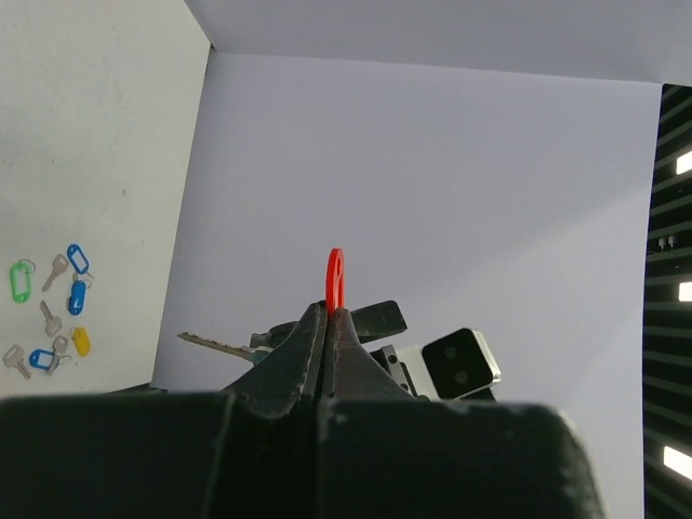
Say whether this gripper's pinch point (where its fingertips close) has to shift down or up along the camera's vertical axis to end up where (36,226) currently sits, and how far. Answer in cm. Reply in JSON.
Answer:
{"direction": "up", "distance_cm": 6.2}

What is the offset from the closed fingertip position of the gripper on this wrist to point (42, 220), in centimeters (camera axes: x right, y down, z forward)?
(-36.0, -7.1, 36.1)

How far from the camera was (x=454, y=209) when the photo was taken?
0.85 meters

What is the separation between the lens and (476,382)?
0.28 meters

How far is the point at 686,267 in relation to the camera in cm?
220.8

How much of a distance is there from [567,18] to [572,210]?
341mm

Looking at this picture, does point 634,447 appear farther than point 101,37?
Yes

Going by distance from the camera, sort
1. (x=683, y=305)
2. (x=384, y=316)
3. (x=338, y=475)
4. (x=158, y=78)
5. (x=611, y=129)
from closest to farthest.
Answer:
1. (x=338, y=475)
2. (x=384, y=316)
3. (x=158, y=78)
4. (x=611, y=129)
5. (x=683, y=305)

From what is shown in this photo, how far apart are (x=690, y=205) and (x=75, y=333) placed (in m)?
2.85

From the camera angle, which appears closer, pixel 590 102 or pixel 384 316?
pixel 384 316

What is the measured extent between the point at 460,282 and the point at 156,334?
594 mm

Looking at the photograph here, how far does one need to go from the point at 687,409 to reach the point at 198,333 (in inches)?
97.32

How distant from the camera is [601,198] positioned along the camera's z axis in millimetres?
835

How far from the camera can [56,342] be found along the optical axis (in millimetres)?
556

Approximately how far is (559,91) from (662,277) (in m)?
2.04

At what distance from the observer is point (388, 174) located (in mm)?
872

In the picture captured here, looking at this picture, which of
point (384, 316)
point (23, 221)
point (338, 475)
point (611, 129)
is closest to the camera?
point (338, 475)

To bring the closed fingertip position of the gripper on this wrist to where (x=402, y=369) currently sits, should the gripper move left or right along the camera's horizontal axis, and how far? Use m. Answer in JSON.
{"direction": "right", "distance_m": 0.045}

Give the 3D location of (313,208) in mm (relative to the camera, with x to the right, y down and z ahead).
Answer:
(-63, -115, 874)

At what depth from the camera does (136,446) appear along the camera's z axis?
1.24 inches

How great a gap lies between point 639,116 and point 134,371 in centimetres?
108.8

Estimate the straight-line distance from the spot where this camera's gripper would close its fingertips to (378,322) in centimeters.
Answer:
13.1

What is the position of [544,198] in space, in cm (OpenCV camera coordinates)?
(40.0, -13.1, 84.3)

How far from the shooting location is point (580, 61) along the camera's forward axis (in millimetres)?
809

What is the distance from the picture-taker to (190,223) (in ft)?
2.91

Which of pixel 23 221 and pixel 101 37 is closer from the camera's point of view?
pixel 23 221

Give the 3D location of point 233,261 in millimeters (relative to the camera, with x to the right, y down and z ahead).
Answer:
(-226, -6, 871)
